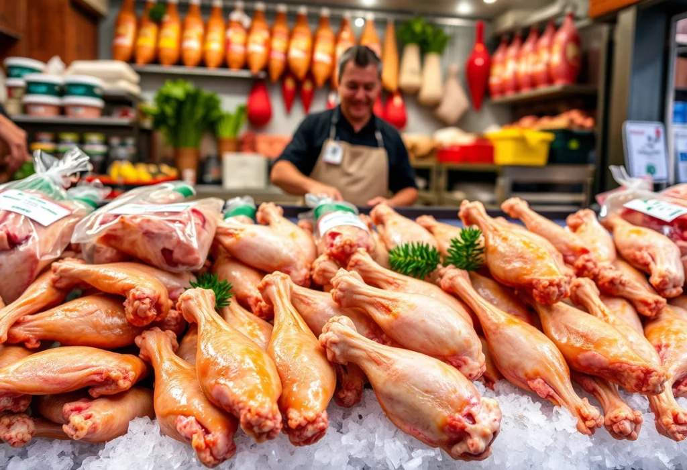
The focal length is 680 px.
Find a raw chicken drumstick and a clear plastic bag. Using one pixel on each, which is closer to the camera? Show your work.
Raw chicken drumstick: pixel (420, 393), depth ~ 55.2 cm
Clear plastic bag: pixel (151, 228), depth ~ 64.0 cm
Depths: 55.2 < 64.0
Closer to the camera: raw chicken drumstick
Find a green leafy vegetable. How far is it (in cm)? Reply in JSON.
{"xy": [414, 259], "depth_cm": 67.6}
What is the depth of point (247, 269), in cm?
67.6
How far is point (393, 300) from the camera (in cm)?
60.3
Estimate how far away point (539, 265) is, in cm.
63.0
